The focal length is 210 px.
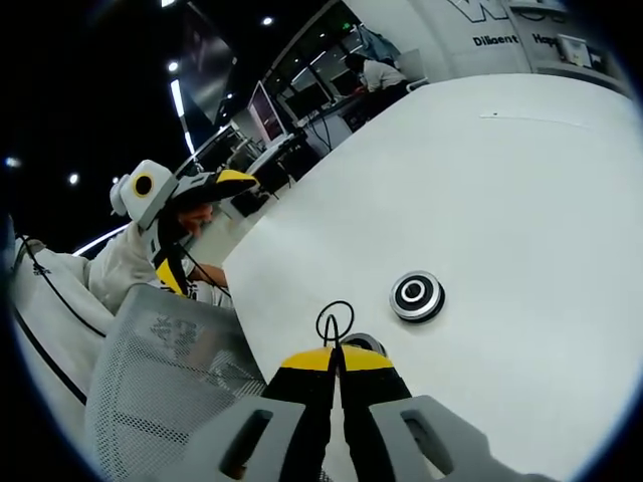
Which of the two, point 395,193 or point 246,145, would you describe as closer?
point 395,193

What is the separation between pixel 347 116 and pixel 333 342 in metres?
2.184

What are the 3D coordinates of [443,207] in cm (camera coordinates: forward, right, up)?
(21.3, 12.6, 4.4)

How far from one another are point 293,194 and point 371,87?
1.745 m

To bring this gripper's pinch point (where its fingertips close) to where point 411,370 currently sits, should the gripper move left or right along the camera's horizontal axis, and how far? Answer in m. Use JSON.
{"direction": "right", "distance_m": 0.054}

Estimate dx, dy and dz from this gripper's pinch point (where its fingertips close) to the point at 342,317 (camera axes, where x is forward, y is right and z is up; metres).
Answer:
(0.073, 0.007, -0.007)

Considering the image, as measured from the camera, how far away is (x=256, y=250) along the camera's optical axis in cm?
43.3

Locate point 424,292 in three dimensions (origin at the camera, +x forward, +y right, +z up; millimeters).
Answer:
(144, 69, -34)

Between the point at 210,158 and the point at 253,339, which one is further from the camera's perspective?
the point at 210,158

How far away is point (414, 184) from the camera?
274 mm

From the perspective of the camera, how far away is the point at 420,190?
10.15 inches

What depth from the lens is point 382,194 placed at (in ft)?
0.995

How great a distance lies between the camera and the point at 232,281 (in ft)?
1.329

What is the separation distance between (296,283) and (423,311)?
17.8 cm

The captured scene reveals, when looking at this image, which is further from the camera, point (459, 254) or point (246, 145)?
point (246, 145)

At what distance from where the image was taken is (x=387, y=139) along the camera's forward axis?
0.457m

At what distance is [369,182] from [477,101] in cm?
40.0

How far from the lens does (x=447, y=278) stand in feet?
0.523

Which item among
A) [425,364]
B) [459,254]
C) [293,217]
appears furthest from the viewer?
[293,217]

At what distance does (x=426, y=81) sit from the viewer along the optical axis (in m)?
1.380

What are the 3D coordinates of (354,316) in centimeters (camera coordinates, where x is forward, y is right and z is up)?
(19.1, 2.1, -6.6)

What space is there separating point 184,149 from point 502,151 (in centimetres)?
559.4

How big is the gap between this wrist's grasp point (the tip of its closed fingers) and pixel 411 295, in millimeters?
67

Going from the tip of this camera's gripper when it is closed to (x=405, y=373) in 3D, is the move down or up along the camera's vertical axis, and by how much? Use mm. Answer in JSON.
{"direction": "down", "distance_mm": 30}

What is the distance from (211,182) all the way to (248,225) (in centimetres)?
331.8

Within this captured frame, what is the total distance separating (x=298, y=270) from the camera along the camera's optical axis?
0.966 ft

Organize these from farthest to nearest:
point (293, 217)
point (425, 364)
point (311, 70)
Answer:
point (311, 70)
point (293, 217)
point (425, 364)
